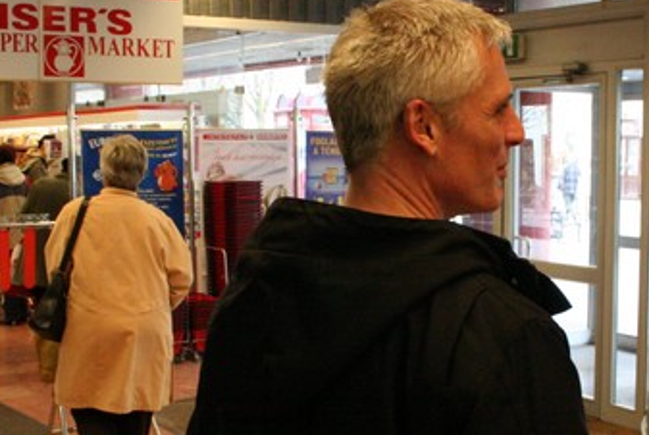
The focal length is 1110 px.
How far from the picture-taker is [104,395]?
4701 millimetres

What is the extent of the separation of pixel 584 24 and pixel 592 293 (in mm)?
1712

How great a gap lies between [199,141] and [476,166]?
7488 millimetres

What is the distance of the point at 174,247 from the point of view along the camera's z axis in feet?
15.9

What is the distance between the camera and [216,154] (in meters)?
8.74

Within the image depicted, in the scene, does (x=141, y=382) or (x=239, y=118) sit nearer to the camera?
(x=141, y=382)

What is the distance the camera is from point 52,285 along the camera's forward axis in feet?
15.4

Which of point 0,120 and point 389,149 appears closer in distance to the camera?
point 389,149

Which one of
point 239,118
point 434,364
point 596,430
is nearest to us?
point 434,364

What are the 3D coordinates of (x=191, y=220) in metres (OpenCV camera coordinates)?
(-1.00, 0.03, 8.53)

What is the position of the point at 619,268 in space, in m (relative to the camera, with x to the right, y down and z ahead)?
(1.77, 0.31, 6.55)

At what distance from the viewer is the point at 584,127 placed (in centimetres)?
681

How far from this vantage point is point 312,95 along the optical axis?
16587 millimetres

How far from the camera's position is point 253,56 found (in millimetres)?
17856

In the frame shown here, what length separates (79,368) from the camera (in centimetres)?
470

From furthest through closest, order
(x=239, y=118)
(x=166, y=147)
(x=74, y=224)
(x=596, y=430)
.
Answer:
(x=239, y=118)
(x=166, y=147)
(x=596, y=430)
(x=74, y=224)

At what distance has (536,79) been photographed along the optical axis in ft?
22.4

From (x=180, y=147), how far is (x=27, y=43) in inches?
65.0

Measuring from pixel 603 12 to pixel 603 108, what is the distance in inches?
21.8

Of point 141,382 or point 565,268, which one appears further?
point 565,268

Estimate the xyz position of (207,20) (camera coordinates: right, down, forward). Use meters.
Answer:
(-0.96, -1.63, 9.35)

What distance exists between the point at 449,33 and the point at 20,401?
6.63 m

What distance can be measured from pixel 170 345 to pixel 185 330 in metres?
3.95
